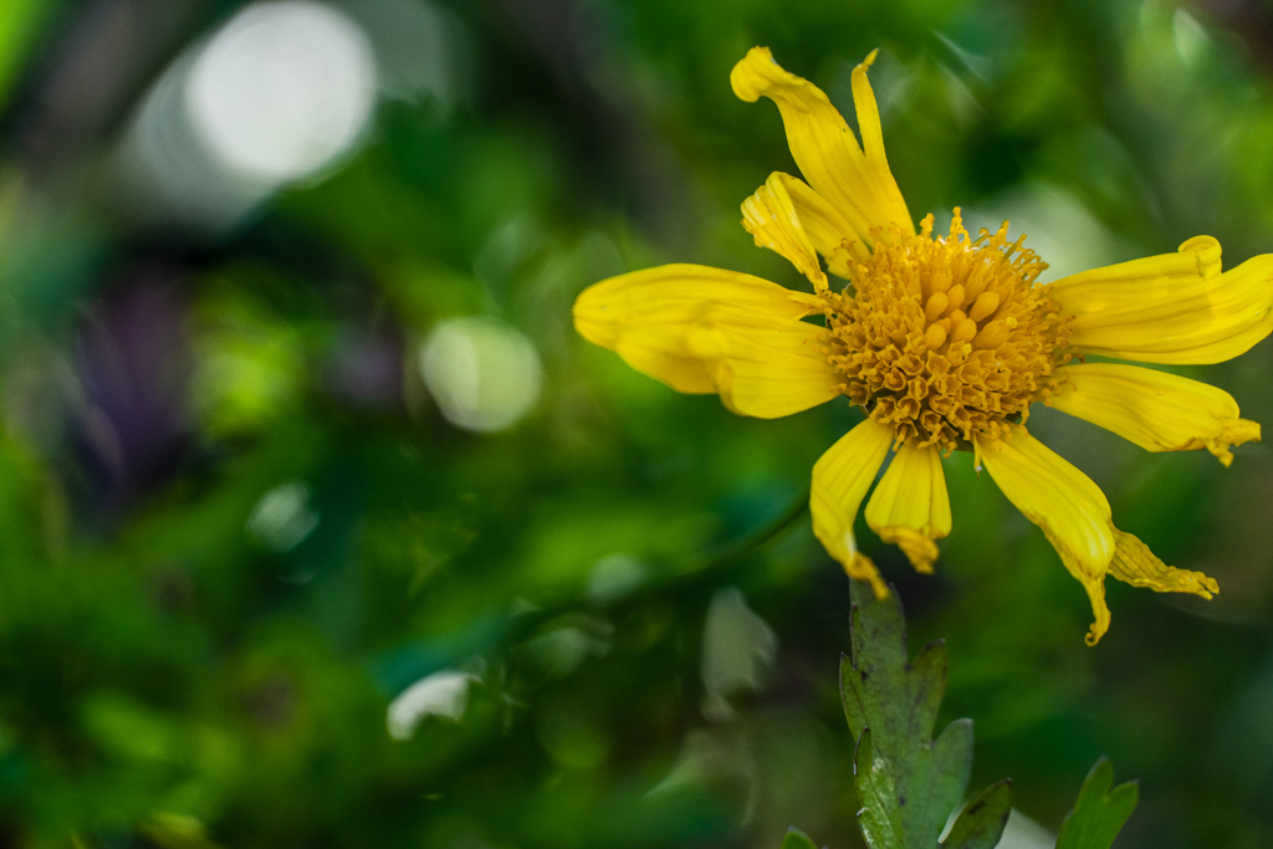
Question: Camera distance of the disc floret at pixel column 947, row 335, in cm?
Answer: 9.9 cm

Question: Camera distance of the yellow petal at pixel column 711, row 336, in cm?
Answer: 8.7 cm

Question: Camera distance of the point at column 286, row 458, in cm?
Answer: 13.4 cm

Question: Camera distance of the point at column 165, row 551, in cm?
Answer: 13.0 cm

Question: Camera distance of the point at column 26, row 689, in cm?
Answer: 12.4 cm

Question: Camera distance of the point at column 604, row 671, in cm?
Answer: 13.2 cm

